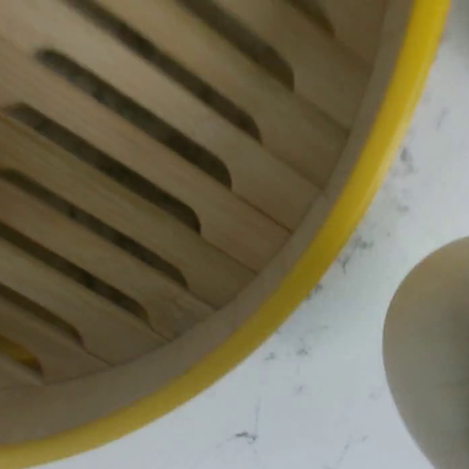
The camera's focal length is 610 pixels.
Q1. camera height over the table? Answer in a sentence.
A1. The camera is at 17.1 cm.

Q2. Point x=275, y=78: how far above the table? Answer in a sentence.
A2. It's 2.5 cm up.

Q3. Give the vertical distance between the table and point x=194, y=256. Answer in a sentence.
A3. It's 2.5 cm up.

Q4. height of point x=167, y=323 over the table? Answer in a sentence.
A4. It's 2.4 cm up.

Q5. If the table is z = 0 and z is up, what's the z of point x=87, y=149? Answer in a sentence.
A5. Its height is 2.2 cm.

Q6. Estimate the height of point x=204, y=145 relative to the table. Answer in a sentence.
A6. It's 2.5 cm up.

